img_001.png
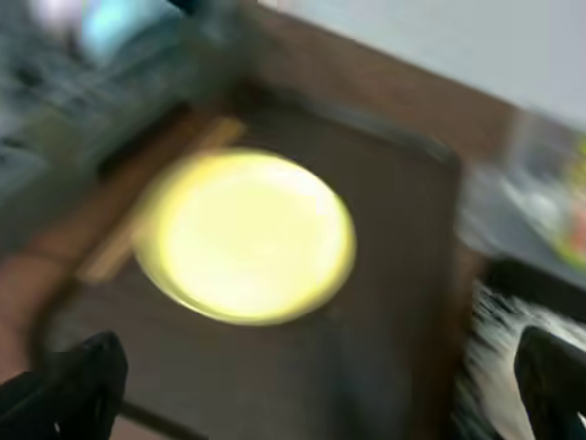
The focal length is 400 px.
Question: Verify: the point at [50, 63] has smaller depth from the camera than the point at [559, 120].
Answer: Yes.

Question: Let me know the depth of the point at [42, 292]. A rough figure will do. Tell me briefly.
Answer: Somewhere near 33 centimetres.

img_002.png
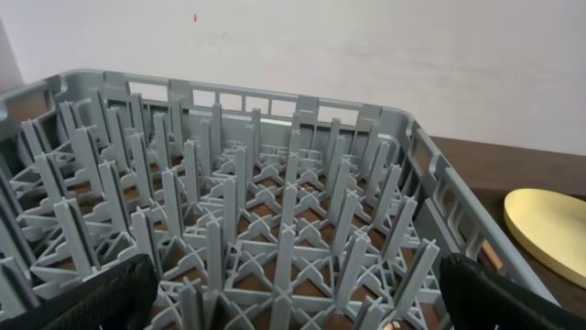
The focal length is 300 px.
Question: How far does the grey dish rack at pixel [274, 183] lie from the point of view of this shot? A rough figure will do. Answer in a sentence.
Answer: The depth is 40 centimetres.

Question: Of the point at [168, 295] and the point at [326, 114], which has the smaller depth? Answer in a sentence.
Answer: The point at [168, 295] is nearer the lens.

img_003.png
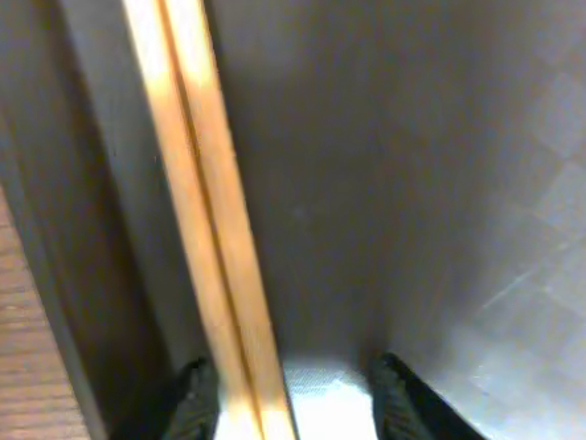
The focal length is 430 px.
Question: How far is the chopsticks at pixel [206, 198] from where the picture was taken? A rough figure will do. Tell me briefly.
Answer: Approximately 8 centimetres.

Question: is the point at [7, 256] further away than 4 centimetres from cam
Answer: Yes.

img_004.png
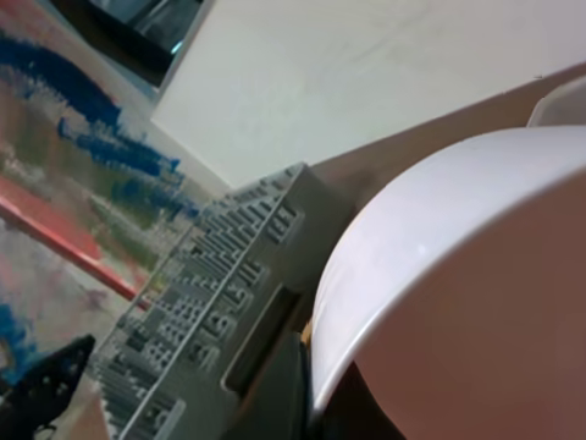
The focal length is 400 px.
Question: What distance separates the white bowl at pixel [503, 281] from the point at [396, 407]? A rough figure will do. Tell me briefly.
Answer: approx 5 centimetres

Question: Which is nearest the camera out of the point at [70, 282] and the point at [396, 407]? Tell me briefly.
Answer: The point at [396, 407].

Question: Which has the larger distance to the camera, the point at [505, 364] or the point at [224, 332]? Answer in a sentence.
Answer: That's the point at [224, 332].

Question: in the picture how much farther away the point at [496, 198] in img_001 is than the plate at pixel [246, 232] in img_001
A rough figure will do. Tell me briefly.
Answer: Roughly 6 centimetres.

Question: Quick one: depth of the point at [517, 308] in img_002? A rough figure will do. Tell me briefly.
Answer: 6 centimetres.

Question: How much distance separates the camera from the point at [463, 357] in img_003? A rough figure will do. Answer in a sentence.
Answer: I'd estimate 9 centimetres.

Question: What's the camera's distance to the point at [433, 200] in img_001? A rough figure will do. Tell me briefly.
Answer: Looks like 44 centimetres.

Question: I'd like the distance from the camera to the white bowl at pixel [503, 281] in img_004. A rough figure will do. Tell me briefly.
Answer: Around 13 centimetres.

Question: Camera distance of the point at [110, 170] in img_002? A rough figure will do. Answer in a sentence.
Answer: The camera is 25 centimetres from the point at [110, 170] in img_002.

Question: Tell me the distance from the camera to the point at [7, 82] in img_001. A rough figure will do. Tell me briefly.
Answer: 36 centimetres.

